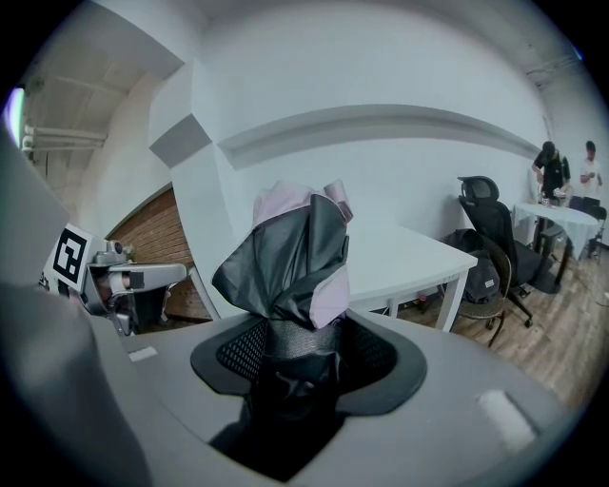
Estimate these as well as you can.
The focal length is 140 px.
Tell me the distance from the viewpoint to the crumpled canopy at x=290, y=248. 0.095 m
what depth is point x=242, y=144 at 0.776 m
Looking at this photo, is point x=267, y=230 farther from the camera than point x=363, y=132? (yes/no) no
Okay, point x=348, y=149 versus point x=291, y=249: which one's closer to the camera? point x=291, y=249
